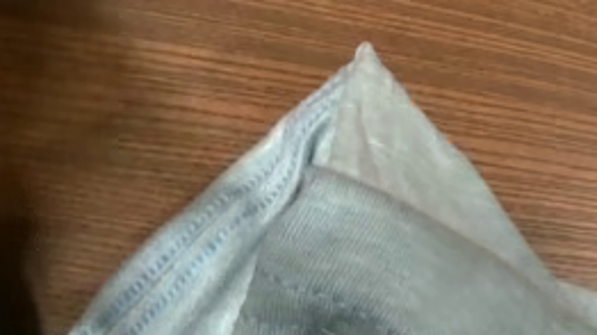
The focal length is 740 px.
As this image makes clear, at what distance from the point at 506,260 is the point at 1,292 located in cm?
13.7

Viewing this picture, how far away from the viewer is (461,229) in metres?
0.21

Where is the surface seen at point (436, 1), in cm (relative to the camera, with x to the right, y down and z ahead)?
(4.3, -5.1, 22.5)

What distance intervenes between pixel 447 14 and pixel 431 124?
3.5 cm

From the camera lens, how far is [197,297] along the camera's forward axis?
18.8 cm

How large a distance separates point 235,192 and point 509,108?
3.52 inches

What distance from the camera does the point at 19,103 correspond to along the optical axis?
0.20 meters

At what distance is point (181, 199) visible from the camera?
0.674 feet

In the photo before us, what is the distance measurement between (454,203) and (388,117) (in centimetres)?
3.2

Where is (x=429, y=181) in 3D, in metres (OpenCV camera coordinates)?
(0.039, 0.004, 0.216)

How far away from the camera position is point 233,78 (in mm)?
210

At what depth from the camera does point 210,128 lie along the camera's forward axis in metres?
0.21

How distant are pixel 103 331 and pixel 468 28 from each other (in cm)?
13.5

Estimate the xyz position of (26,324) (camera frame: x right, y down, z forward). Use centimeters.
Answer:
(-6.6, 3.9, 19.6)

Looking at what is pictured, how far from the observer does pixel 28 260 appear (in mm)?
197

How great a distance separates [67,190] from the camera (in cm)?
20.0

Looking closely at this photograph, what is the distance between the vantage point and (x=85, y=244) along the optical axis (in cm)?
20.0
